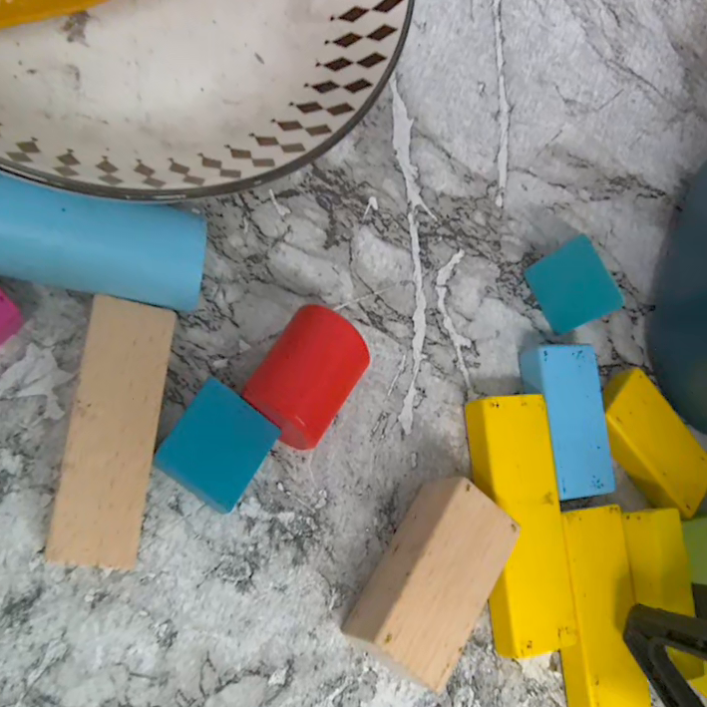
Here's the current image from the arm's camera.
the short yellow block near x=663, y=458 depth value = 10.9 inches
the yellow cube near x=610, y=695 depth value = 9.8 inches
the patterned plate depth value = 8.8 inches
physical length of the short yellow block near x=663, y=458 = 2.4 inches
the short yellow block near x=663, y=458 width across = 1.3 inches
